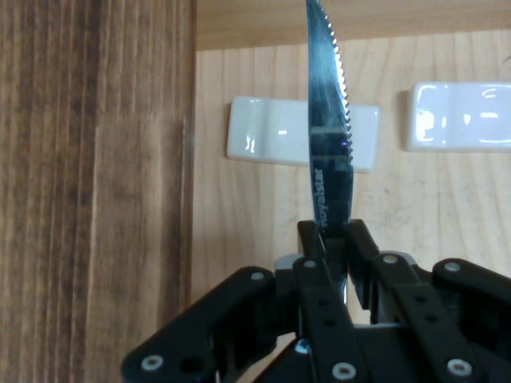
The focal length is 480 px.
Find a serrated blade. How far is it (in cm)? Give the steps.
Pixel: (329, 152)
Endpoints: (308, 117), (348, 115)
Size in pixels = sqrt((348 - 308)**2 + (117 - 115)**2) = 40 px
Physical size ~ 1.4 cm
Distance from the camera = focal length * physical size / size in pixels = 480 * 1.4 / 40 = 16.8 cm
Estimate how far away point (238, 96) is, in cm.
35.8
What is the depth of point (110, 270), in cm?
24.6
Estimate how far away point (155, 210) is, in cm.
24.7
